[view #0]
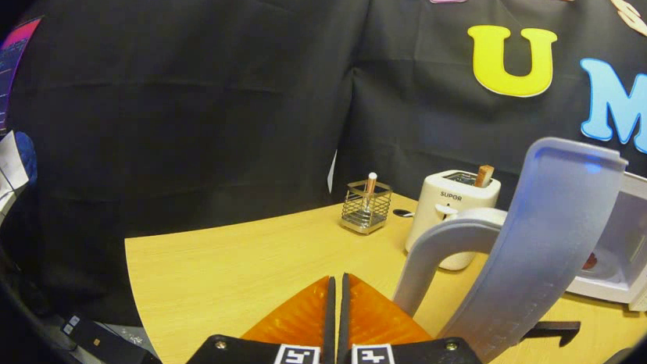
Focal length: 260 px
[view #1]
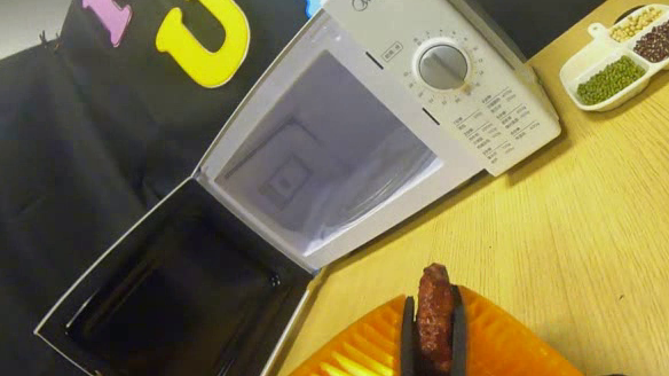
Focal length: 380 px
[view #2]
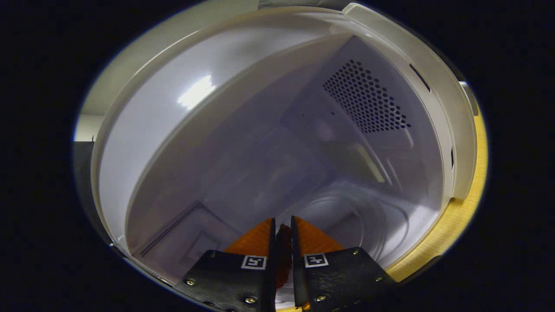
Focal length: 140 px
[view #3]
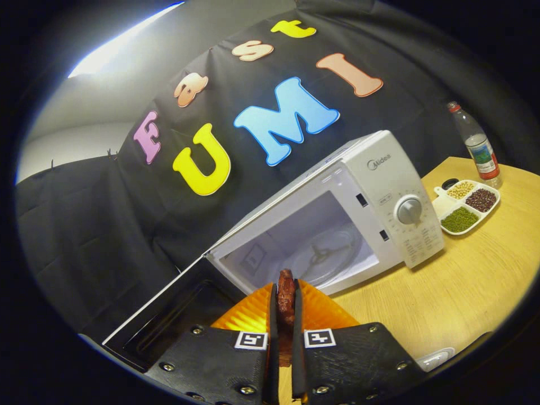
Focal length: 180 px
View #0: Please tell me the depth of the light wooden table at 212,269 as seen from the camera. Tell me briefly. Somewhere near 34.7cm.
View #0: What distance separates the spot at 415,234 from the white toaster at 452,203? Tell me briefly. It comes to 9.8cm.
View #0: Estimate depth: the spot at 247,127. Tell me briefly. It's roughly 78.7cm from the lens.
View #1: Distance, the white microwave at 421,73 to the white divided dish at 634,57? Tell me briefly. About 19.4cm.
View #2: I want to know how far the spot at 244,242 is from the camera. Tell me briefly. About 9.2cm from the camera.
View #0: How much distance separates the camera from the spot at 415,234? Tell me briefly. The depth is 41.4cm.
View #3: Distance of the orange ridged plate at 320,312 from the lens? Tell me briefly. About 8.5cm from the camera.
